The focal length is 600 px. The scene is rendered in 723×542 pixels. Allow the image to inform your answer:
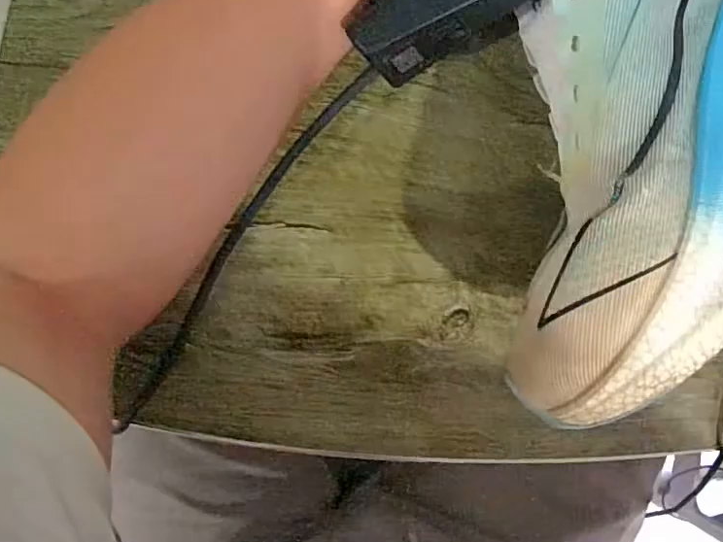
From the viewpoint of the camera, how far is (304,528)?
16.46 inches

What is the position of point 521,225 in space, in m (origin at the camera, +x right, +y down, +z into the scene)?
(0.078, -0.022, 0.284)

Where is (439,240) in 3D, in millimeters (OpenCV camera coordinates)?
(37, -15, 284)

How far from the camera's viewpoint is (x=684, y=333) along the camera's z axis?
174mm

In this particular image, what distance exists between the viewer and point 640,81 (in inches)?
7.26

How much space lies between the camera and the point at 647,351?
179mm

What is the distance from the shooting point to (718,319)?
0.172m

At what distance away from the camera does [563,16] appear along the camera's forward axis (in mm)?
196

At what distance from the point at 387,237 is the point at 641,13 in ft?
0.498

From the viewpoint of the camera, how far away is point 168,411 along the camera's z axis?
290mm

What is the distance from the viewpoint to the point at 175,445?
0.412 metres

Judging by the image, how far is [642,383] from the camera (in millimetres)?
182

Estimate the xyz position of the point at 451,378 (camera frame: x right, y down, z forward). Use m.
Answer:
(0.043, 0.054, 0.296)

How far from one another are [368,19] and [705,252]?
15.3 cm

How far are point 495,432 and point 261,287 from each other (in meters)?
0.139
